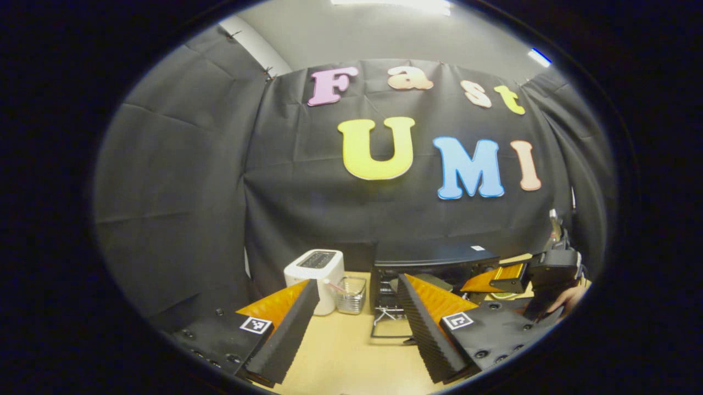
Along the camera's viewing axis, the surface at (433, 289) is 10.5 cm out.
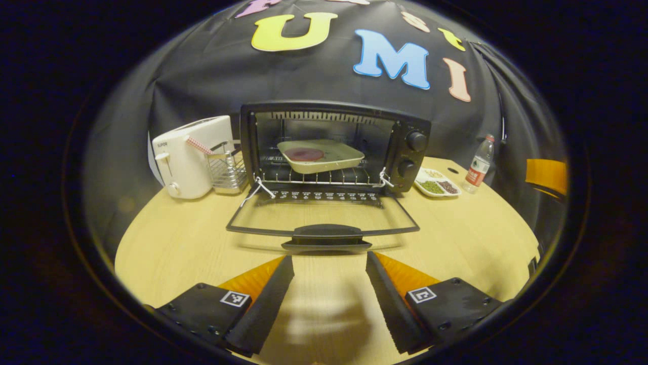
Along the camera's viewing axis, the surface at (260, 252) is 21.0 cm out.
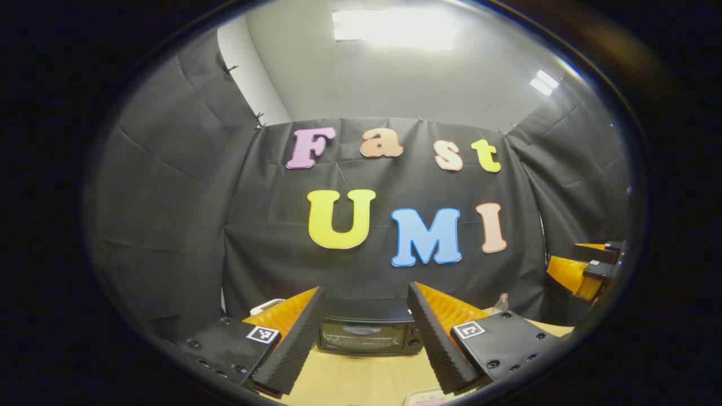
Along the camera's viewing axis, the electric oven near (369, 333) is 42.8 cm out.
